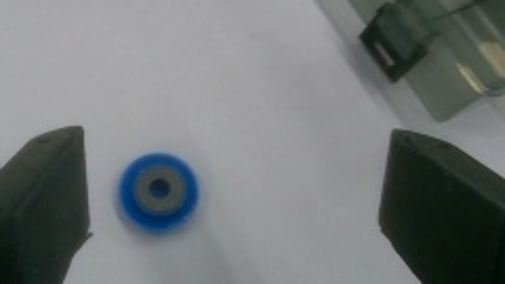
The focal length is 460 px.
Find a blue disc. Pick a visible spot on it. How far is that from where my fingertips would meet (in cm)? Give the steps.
Where the fingertips would meet: pixel (228, 150), depth ≈ 11.2 cm
Blue disc: pixel (158, 186), depth ≈ 16.9 cm
Forward = object depth − fingertip depth = 16.9 − 11.2 = 5.7 cm
Right of the fingertips ≈ -2.1 cm
Down from the fingertips ≈ 1.6 cm
Distance = √(forward² + right² + down²) = √(5.7² + (-2.1)² + 1.6²) = 6.3 cm
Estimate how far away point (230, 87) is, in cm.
19.5
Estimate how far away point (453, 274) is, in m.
0.076
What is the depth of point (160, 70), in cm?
19.5
